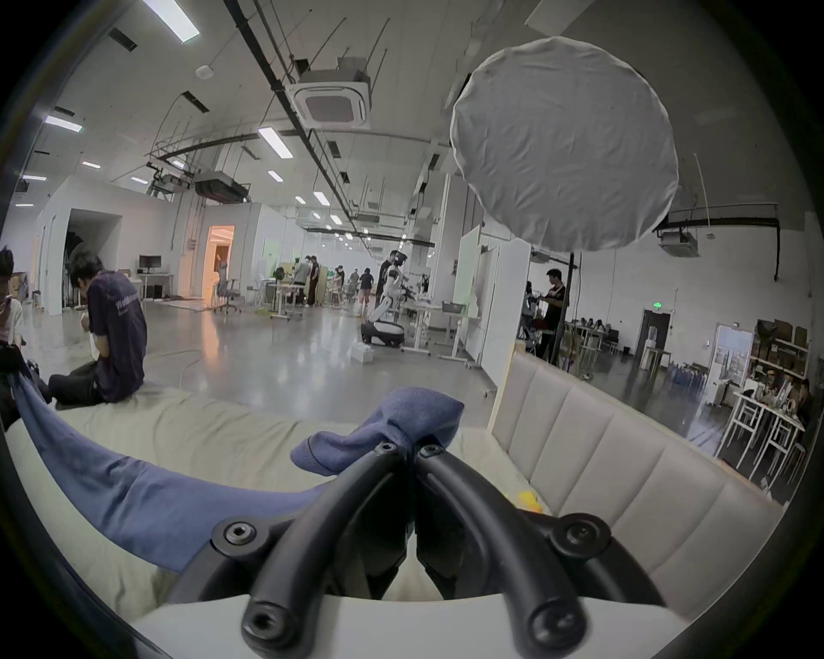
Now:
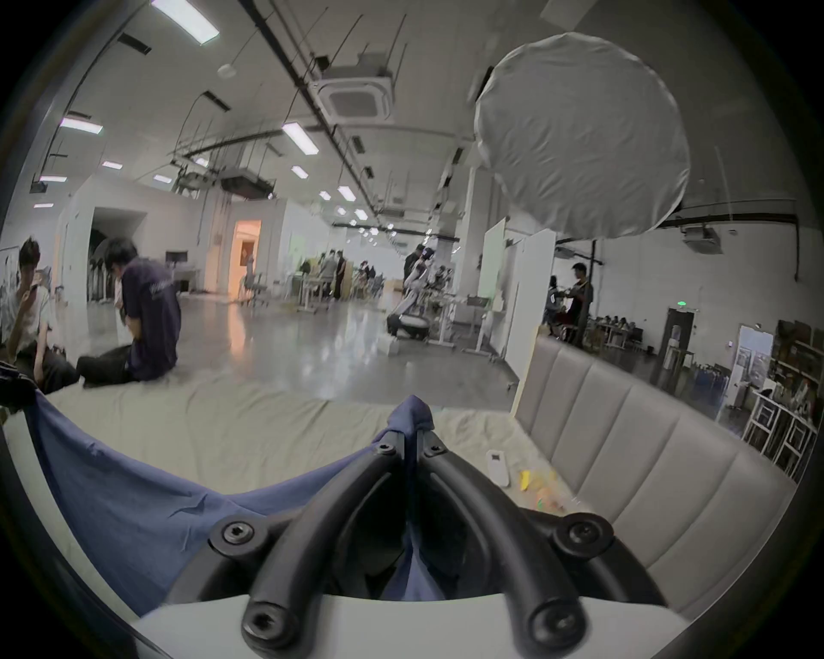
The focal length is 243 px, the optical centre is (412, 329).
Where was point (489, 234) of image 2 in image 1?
[464, 239]
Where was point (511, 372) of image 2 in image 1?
[488, 378]
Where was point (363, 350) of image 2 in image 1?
[338, 358]
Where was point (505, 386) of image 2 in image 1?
[482, 393]
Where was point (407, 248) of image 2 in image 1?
[383, 253]
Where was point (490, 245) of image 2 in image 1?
[465, 251]
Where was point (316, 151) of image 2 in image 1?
[291, 155]
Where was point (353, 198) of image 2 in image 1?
[328, 203]
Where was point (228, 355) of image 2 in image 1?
[201, 366]
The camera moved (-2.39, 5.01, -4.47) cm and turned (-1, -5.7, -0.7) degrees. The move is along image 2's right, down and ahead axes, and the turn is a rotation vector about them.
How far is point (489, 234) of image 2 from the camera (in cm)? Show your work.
In image 1: (464, 239)
Lens distortion: too large to triangulate
Estimated depth ≈ 404.9 cm
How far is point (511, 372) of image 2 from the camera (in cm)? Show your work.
In image 1: (488, 378)
Lens distortion: small
With the camera's turn undone = (488, 378) rotated by (1, 5.7, 0.7) degrees = (515, 376)
Disparity in x = 515 − 511 = 4 px, too small to triangulate
Estimated depth ≈ 296.0 cm
